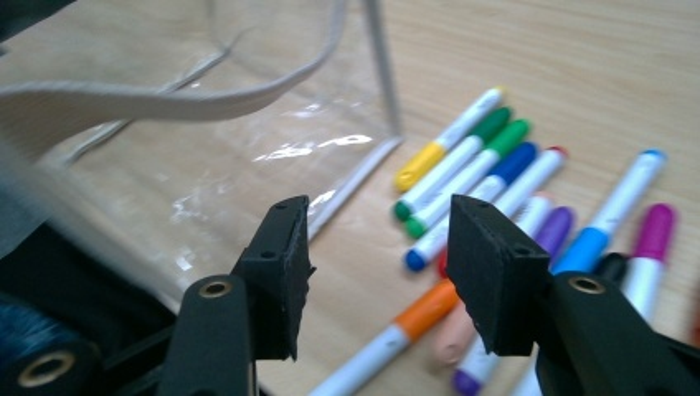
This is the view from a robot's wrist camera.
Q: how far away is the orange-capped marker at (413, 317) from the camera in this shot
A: 201 millimeters.
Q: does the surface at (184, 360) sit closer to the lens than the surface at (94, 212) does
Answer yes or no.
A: Yes.
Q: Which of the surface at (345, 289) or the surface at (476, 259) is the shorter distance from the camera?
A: The surface at (476, 259).
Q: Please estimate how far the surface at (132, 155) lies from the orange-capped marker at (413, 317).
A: 286 millimeters.
